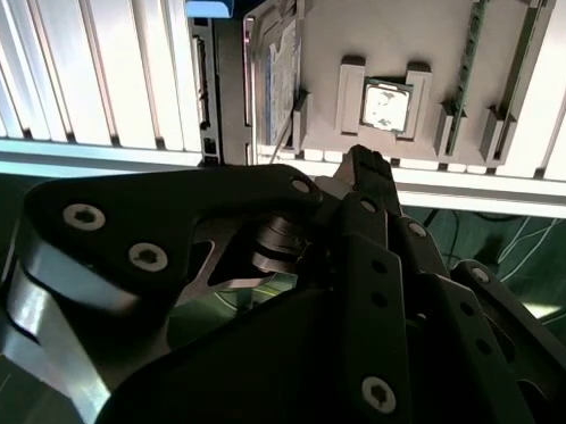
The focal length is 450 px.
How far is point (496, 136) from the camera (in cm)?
32.4
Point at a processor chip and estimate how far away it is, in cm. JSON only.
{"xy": [386, 100], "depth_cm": 33.0}
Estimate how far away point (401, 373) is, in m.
0.072
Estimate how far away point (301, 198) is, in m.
0.111
